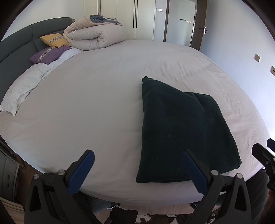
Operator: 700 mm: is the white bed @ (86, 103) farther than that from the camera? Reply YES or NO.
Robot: NO.
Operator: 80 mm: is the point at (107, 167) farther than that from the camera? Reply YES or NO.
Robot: YES.
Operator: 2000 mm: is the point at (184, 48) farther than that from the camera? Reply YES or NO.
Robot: NO.
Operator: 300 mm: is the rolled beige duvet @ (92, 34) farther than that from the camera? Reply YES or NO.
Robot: YES.
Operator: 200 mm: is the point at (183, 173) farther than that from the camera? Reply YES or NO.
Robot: NO.
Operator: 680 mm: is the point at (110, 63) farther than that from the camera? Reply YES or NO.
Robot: NO.
